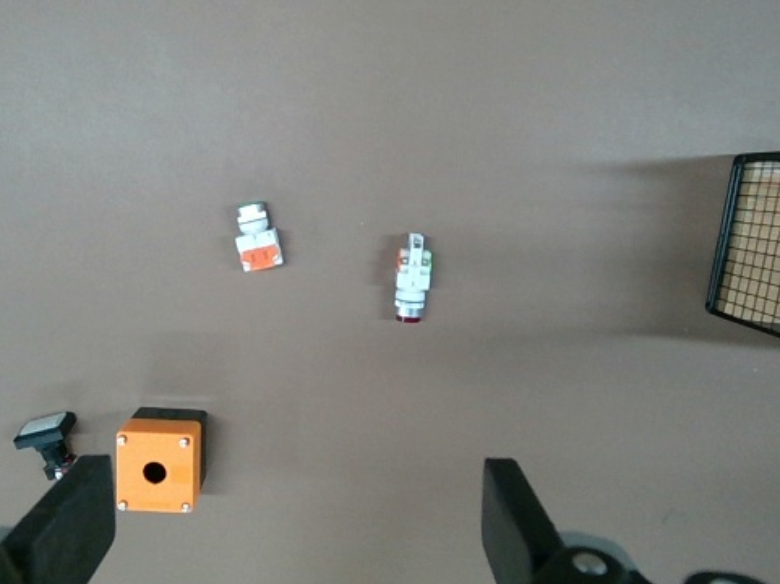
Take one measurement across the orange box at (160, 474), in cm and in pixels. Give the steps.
True size: about 9.6 cm
Edges: (159, 511), (162, 409)
Apparent size = sqrt((162 - 159)^2 + (511 - 409)^2) = 102 px
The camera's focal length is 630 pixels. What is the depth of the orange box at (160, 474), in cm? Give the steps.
Distance from the camera = focal length * true size / apparent size = 630 * 9.6 / 102 = 59.3 cm
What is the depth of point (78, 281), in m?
0.618
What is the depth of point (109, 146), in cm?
60.1
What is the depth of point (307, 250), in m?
0.617
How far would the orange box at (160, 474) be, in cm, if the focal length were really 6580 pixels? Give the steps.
Distance from the camera = focal length * true size / apparent size = 6580 * 9.6 / 102 = 619.3 cm
